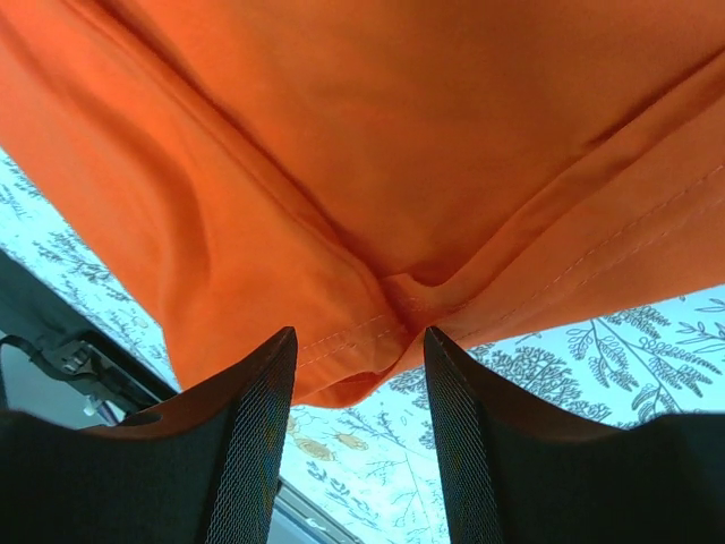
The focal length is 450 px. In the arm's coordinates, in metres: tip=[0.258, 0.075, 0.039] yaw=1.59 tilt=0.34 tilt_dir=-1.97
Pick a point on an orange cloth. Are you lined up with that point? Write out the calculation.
Orange cloth: at (358, 175)
Going straight down, the gripper lands at: (374, 299)
Gap right in the image ≈ -0.009 m
Gap up in the image ≈ 0.044 m
Image right, in the arm's axes = (cos(yaw), sin(yaw)) = (cos(1.59), sin(1.59)) = (-0.019, 1.000)
Image up, in the arm's axes = (-sin(yaw), cos(yaw)) = (-1.000, -0.019)
Move = gap right * image right + gap up * image up = -0.009 * (-0.019, 1.000) + 0.044 * (-1.000, -0.019) = (-0.044, -0.010) m
Goal = tip + move = (0.258, 0.075) + (-0.044, -0.010) = (0.214, 0.065) m
Length of the move = sqrt((-0.044)^2 + (-0.010)^2) = 0.045 m
Lined up (within 0.02 m)? 0.045 >= 0.02, so no
